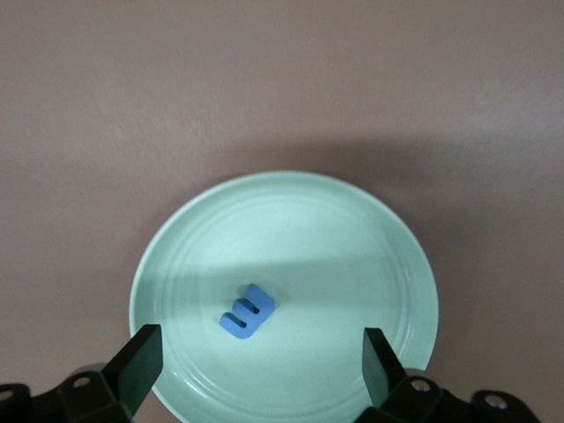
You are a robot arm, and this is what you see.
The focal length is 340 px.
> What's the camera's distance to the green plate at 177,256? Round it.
0.22 metres
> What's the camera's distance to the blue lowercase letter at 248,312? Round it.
0.24 metres
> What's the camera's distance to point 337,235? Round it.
0.23 metres
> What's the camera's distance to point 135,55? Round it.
0.21 metres
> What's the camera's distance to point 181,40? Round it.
0.21 metres
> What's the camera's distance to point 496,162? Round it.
0.23 metres
